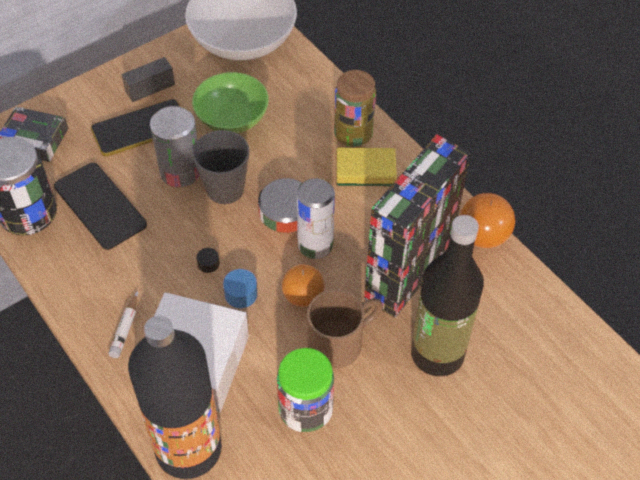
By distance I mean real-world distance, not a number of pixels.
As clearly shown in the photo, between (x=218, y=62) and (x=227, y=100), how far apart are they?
0.322 ft

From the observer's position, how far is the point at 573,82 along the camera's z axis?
8.517 ft

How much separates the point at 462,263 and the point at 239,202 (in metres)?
0.473

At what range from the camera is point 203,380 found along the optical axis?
43.46 inches

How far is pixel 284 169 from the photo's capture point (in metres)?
1.569

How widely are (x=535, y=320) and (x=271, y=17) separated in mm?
731

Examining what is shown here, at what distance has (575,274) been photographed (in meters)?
2.245

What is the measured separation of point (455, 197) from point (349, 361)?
10.59 inches

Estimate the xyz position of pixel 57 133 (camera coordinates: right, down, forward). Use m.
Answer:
(-0.421, -0.171, 1.577)

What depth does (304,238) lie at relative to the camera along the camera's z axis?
1.430 meters

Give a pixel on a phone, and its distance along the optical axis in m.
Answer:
(127, 129), 1.604 m

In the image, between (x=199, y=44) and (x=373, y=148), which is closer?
(x=373, y=148)

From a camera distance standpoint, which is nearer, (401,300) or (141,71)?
(401,300)

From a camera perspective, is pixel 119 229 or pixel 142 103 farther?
pixel 142 103

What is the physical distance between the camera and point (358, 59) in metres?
2.640

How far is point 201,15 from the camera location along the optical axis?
1.733 m

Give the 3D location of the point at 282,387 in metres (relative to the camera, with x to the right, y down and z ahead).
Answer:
(-0.047, 0.185, 1.237)

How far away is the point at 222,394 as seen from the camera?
1309 mm
